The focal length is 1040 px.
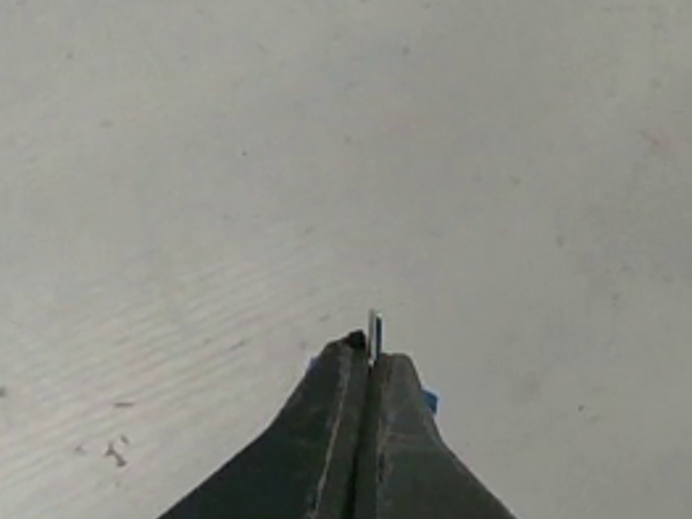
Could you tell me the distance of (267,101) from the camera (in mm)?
368

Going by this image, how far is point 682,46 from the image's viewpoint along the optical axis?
381 millimetres

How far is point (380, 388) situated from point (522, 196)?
25.1cm

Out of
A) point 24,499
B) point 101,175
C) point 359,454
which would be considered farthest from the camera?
point 101,175

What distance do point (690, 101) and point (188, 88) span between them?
7.22 inches

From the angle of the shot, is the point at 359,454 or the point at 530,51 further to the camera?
the point at 530,51

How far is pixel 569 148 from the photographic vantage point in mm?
370

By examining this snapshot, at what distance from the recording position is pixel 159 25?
0.372 m

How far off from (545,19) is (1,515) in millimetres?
254

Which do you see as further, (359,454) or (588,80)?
(588,80)

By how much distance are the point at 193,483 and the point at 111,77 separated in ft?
0.468

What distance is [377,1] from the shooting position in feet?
1.241

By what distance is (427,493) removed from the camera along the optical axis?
9.2 centimetres

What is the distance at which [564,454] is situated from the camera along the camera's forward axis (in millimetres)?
347

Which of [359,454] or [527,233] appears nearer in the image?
[359,454]

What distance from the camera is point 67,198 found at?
0.358m

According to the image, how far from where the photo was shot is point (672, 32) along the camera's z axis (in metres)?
0.382

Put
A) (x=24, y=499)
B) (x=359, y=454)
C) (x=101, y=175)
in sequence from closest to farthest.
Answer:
(x=359, y=454) < (x=24, y=499) < (x=101, y=175)

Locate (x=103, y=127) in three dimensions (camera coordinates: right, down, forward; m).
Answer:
(-0.083, -0.046, 0.363)

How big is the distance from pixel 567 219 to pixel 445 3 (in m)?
0.091

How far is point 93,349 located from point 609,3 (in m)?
0.224

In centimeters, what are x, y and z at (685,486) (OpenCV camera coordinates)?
(11.6, 7.7, 34.7)

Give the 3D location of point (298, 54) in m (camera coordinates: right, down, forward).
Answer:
(-0.017, -0.074, 0.373)
